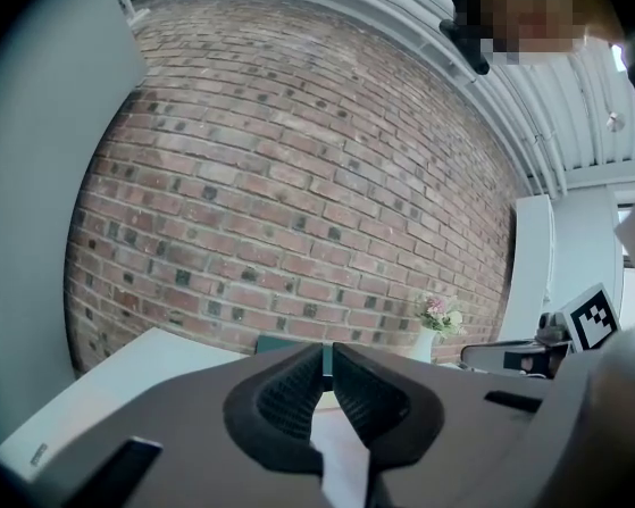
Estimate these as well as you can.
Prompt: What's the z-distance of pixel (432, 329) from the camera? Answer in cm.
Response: About 44.8 cm

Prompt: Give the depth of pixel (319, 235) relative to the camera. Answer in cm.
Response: About 50.3 cm

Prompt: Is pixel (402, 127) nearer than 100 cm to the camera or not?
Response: Yes

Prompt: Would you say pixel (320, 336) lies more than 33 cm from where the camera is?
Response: Yes

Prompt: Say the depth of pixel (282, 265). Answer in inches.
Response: About 18.7 in

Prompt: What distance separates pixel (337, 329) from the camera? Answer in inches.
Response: About 20.5 in

